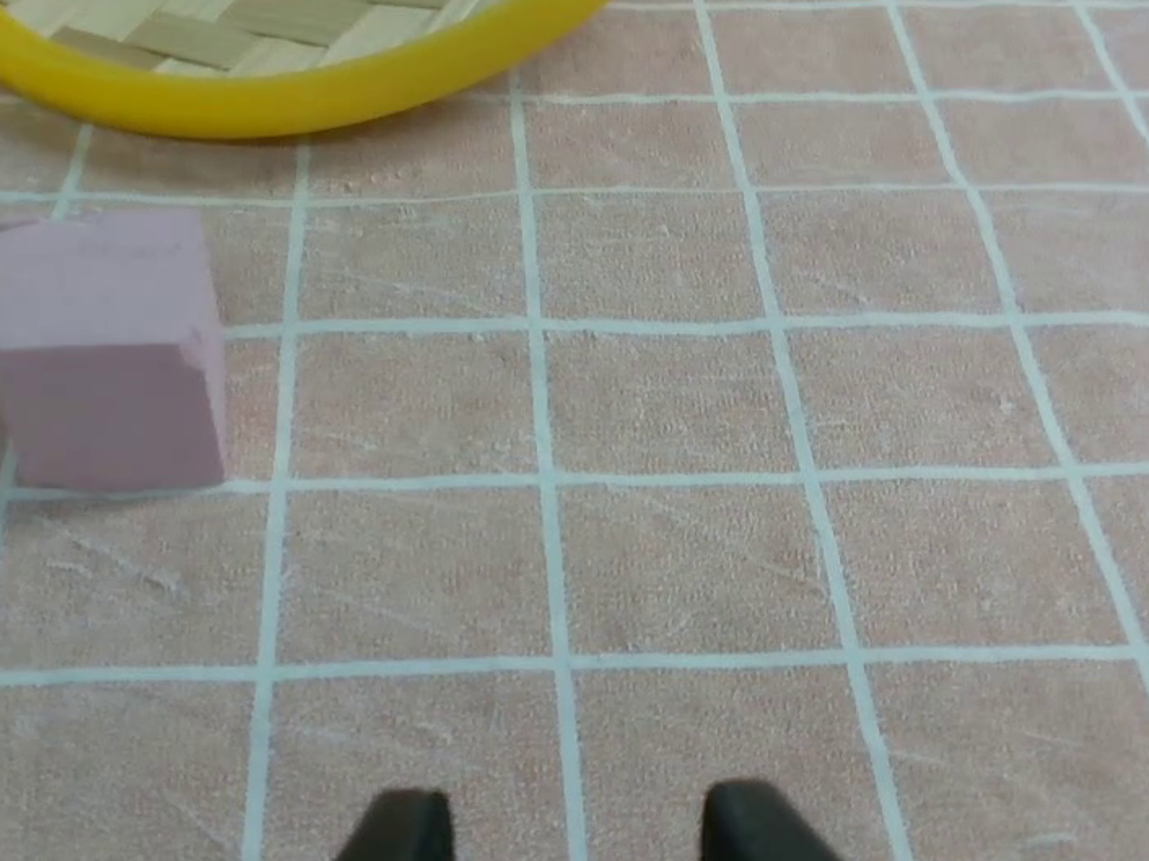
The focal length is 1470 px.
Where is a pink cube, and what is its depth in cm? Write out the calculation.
Pixel: (103, 323)
Edge pixels: (98, 215), (110, 490)
Size in pixels = sqrt((110 - 98)^2 + (490 - 215)^2) = 275 px
True size: about 4.8 cm
Distance from the camera = focal length * true size / size in pixels = 1470 * 4.8 / 275 = 25.7 cm
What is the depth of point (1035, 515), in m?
0.263
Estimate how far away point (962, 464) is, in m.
0.271
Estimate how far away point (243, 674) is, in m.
0.237
